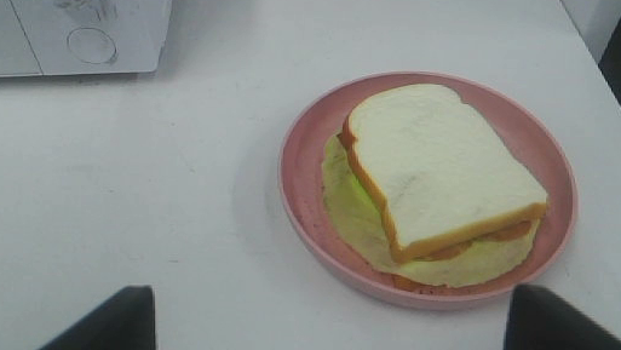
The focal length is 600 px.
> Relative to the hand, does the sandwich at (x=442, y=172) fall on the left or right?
Right.
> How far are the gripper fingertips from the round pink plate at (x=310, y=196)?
That's about 32 centimetres.
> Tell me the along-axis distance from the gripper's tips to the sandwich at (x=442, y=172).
About 27 centimetres.
